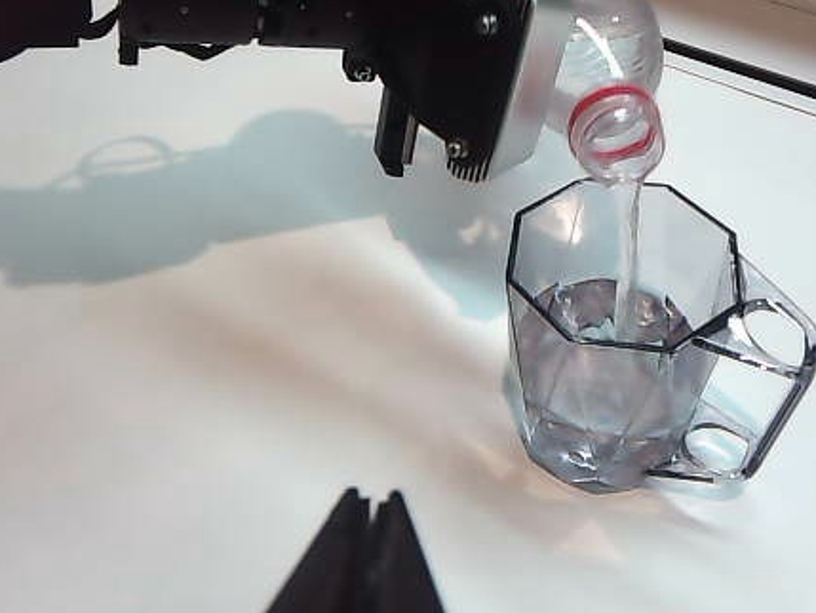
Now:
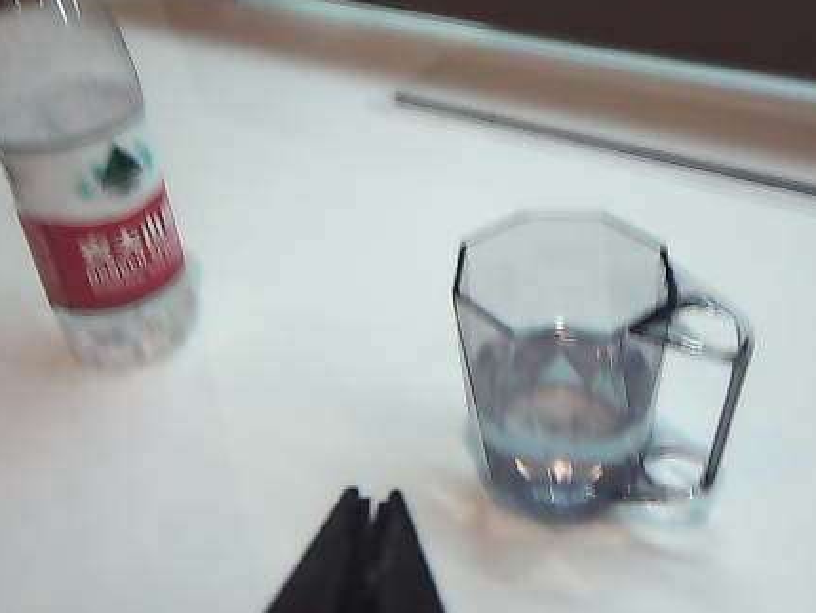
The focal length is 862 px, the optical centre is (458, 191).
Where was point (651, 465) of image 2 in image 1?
[694, 437]
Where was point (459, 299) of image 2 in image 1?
[510, 283]
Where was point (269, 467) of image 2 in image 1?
[306, 402]
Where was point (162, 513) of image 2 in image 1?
[202, 445]
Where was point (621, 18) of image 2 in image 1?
out of view
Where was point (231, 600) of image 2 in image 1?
[271, 544]
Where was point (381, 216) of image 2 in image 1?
hidden
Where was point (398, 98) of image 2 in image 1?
out of view
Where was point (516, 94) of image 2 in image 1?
out of view
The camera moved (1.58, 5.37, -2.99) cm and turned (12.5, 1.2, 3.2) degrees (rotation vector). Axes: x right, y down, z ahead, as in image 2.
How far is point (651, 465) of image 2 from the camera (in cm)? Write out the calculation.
Same point in image 1: (694, 437)
Lens distortion: small
Corrected for the turn = (694, 437) rotated by (-12.5, -1.2, -3.2) degrees = (715, 640)
Shift in y = 640 − 465 = 175 px
Pixels from centre = 640 − 191 = 449 px
Depth = (focal length × move down − pixels from centre × move ahead) / shift = (862 × 5.37 − 449 × (-2.99)) / 175 = (4628.94 − (-1342.51)) / 175 = 5971.45 / 175 = 34.1 cm
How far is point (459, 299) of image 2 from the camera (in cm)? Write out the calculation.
Same point in image 1: (510, 283)
Lens distortion: small
Corrected for the turn = (510, 283) rotated by (-12.5, -1.2, -3.2) degrees = (505, 478)
Shift in y = 478 − 299 = 179 px
Pixels from centre = 478 − 191 = 287 px
Depth = (focal length × move down − pixels from centre × move ahead) / shift = (862 × 5.37 − 287 × (-2.99)) / 179 = (4628.94 − (-858.13)) / 179 = 5487.07 / 179 = 30.7 cm
